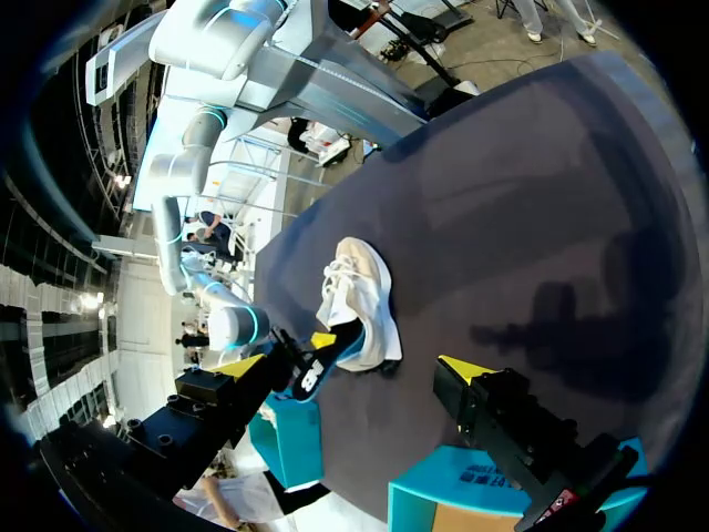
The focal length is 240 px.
I need the actual distance from point 223,178 to point 331,145, not the on-screen one. approx. 2.09 m
Quick one: depth of point 480,244? approx. 0.33 m
Tell me whether point 417,277 is closer to the camera than point 331,145. yes
How far into the scene is point 232,251, counting from the camera? approx. 3.50 m
For this photo, is point 259,184 or point 379,182 closer to the camera? point 379,182
Could you estimate how far point 223,178 is from the camera? approx. 3.17 m
Kindly provide the distance between point 379,182 and point 480,244. approx. 0.30 m
